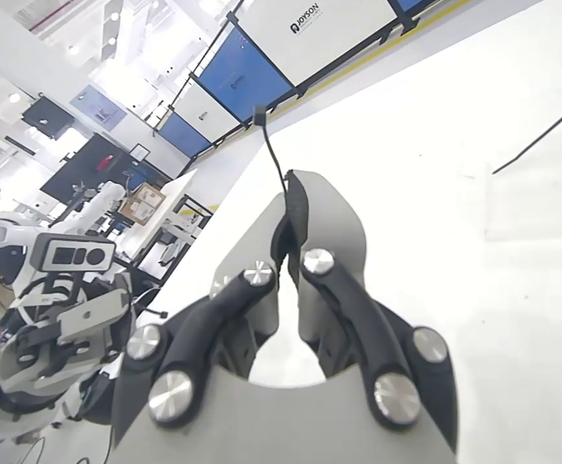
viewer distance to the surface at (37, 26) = 3.78 m
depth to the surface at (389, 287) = 0.25 m
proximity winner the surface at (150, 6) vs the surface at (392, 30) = the surface at (392, 30)
